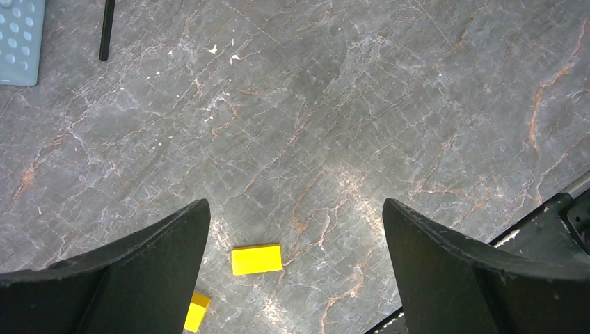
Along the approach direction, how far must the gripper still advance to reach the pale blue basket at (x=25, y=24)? 21.1cm
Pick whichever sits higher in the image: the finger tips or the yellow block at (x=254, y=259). the finger tips
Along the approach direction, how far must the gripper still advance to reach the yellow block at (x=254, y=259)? 4.3cm
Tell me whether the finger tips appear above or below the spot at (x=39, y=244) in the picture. above
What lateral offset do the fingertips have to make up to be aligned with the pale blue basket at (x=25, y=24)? left: 26.1cm
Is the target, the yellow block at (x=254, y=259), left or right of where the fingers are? left
